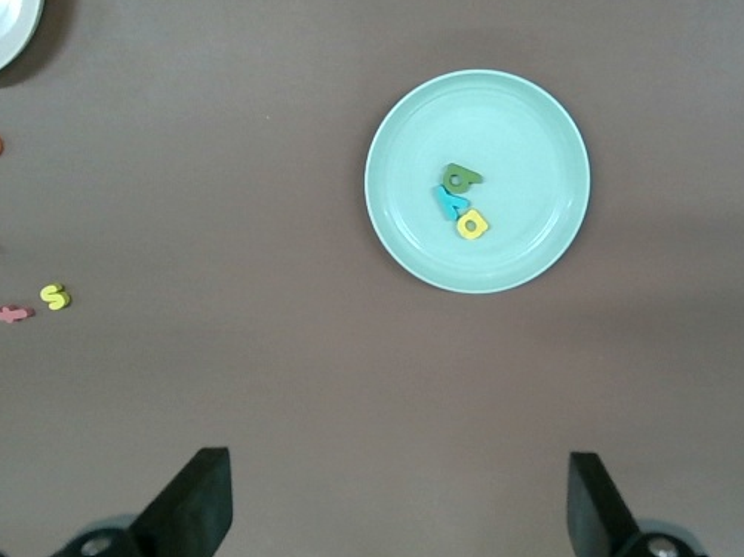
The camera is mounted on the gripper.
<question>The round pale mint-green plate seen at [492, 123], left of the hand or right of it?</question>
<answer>Should be right.</answer>
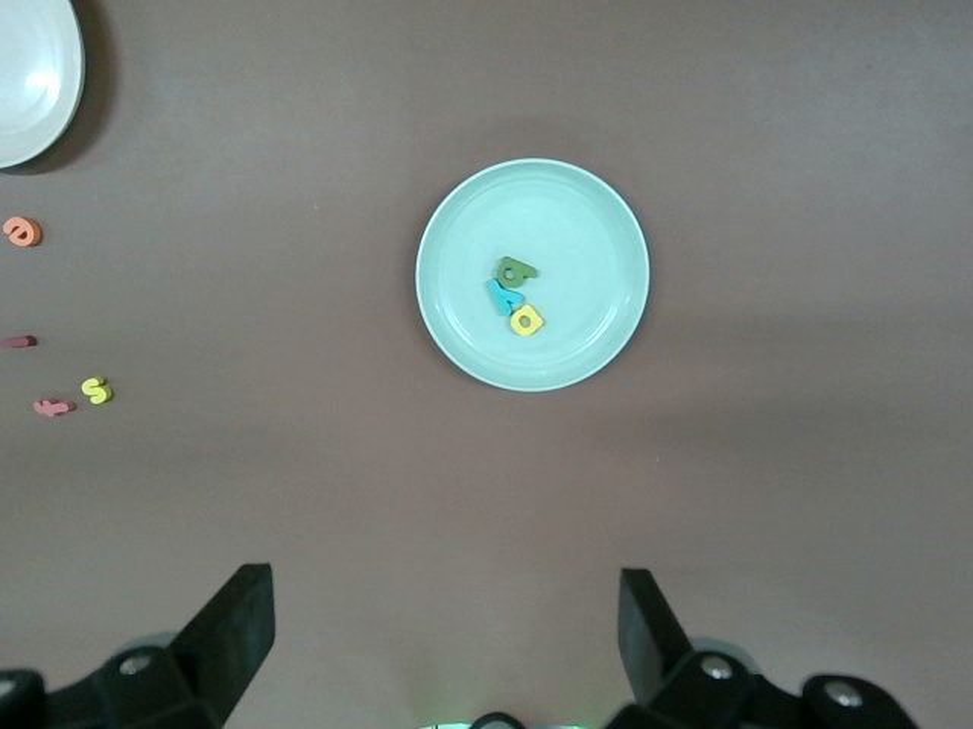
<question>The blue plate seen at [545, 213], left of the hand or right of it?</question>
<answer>Should be right.</answer>
